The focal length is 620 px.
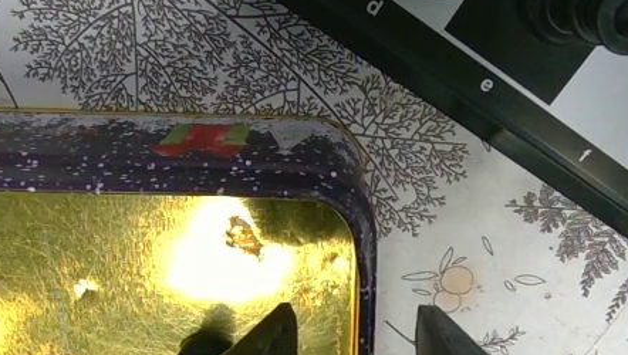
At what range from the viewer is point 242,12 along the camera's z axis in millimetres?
158

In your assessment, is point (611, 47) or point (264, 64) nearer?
point (611, 47)

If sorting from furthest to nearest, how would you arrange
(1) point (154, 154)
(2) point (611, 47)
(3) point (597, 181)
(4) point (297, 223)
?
(4) point (297, 223), (3) point (597, 181), (1) point (154, 154), (2) point (611, 47)

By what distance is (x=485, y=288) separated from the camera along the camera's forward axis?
180mm

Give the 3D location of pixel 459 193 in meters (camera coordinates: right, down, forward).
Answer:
(0.041, 0.005, 0.171)

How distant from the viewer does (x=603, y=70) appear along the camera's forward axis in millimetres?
142

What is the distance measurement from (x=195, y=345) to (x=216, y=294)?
0.061ft

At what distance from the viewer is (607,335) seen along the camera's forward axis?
184 millimetres

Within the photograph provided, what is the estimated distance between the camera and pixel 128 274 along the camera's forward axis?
0.180 meters

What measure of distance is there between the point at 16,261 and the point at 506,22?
147 millimetres

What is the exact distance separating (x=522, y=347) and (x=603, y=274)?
3.4 cm

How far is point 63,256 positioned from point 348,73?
9.6cm

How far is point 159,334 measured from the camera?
187mm

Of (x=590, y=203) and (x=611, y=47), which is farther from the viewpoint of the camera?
(x=590, y=203)

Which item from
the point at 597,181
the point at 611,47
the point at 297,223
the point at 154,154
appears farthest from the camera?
the point at 297,223

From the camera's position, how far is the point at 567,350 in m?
0.187

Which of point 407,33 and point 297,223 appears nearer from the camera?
point 407,33

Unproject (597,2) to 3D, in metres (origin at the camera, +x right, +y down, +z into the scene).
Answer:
(0.049, -0.030, 0.105)

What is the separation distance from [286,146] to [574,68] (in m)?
0.069

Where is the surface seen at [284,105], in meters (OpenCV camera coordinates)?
(-0.007, -0.018, 0.165)

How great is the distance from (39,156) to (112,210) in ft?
0.166

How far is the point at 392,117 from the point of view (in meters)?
0.165

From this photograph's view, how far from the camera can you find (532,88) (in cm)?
14.4
